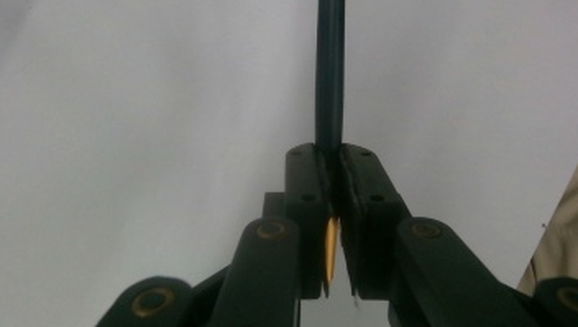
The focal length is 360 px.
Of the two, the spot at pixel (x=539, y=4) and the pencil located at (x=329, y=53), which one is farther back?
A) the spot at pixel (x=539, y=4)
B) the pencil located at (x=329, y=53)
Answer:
A)
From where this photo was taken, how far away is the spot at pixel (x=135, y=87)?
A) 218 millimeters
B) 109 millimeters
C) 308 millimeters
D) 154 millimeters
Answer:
D)
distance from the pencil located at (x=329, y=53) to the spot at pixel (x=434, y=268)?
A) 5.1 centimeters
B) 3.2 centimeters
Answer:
A)
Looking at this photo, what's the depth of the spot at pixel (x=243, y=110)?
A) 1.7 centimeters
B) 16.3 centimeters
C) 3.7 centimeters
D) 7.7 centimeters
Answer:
B)
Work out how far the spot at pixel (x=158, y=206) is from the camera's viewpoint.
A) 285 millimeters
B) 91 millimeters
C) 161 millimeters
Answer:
C)
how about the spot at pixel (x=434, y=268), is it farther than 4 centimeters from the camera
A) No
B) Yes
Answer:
B)
